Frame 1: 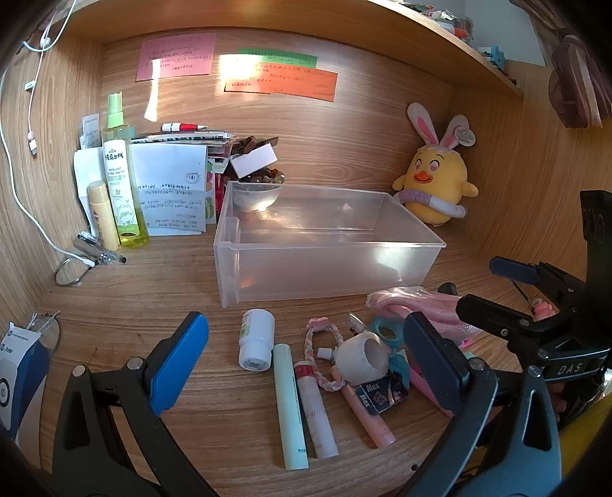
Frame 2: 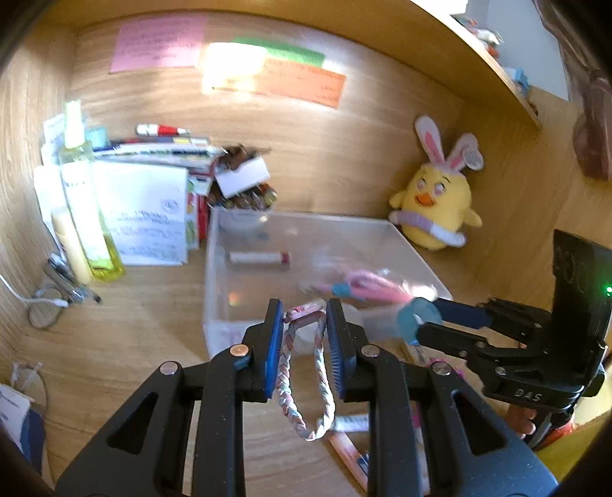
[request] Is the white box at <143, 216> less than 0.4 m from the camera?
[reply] Yes.
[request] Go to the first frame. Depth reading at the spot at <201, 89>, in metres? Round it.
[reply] Somewhere near 0.32 m.
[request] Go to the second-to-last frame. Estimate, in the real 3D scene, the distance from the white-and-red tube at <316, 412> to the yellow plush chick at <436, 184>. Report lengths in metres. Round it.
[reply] It's about 0.44 m.
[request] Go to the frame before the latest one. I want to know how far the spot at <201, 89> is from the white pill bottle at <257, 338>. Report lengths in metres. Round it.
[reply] The distance is about 0.41 m.
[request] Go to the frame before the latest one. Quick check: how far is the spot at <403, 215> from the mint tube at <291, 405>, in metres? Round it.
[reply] 0.29 m or so.
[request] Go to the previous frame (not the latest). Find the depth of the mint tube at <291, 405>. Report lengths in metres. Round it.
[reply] 0.14 m.
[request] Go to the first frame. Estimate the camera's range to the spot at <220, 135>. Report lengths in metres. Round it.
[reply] I'd estimate 0.30 m.
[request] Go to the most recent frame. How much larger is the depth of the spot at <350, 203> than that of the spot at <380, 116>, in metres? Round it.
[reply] 0.11 m behind.
